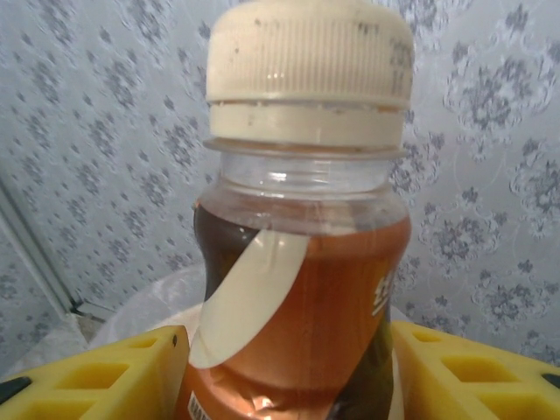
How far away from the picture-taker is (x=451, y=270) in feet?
1.085

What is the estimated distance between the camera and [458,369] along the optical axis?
71 millimetres

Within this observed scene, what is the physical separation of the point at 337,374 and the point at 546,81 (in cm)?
25.9

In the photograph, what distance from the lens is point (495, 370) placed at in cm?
6.7

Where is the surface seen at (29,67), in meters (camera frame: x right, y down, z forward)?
(-0.295, -0.167, 0.396)

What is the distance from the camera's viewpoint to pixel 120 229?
1.668 ft

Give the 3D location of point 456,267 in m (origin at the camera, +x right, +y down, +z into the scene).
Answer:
(0.169, 0.055, 0.327)

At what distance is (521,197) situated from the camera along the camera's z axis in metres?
0.269

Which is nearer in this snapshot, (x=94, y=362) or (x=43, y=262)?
(x=94, y=362)

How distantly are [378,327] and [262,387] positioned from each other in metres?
0.025

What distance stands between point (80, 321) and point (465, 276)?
654 mm

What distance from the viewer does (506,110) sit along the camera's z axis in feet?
0.793

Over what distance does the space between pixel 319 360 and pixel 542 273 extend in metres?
0.326

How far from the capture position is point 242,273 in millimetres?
61

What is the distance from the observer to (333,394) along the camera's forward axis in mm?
63

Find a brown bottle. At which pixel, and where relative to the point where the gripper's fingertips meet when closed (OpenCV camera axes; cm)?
(306, 289), offset (0.3, -2.2, -3.5)

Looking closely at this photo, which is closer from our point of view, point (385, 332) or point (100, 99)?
point (385, 332)

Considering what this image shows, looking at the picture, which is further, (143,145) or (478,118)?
(143,145)
